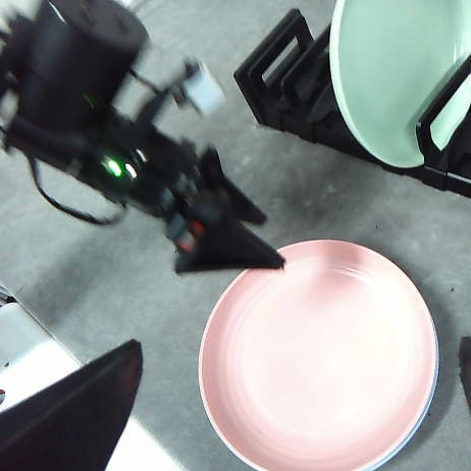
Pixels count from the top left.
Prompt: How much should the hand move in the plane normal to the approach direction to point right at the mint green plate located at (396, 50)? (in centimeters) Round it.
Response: right 9cm, up 8cm

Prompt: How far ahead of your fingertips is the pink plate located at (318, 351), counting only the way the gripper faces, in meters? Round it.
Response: 0.24m

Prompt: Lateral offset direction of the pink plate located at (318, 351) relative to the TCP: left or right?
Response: right

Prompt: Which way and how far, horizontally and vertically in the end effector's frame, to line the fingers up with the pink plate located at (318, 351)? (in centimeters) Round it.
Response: right 2cm, down 16cm

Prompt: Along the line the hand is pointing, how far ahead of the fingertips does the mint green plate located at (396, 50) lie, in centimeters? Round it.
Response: 35cm

